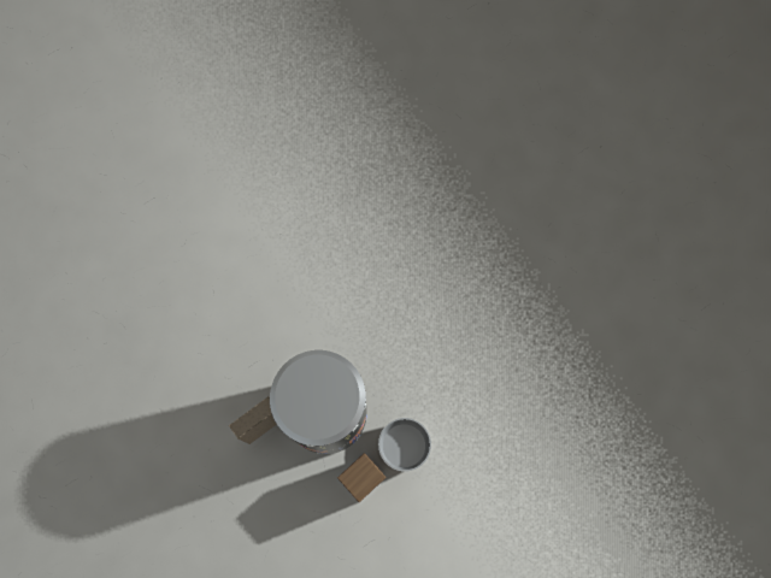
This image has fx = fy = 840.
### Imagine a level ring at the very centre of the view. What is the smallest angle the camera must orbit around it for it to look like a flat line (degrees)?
76 degrees

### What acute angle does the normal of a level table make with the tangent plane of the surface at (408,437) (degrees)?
90 degrees

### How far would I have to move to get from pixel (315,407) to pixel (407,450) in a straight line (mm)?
139 millimeters

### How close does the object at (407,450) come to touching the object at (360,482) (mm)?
8 millimeters

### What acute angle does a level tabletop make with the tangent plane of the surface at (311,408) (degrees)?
0 degrees

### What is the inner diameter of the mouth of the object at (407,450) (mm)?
40 millimeters

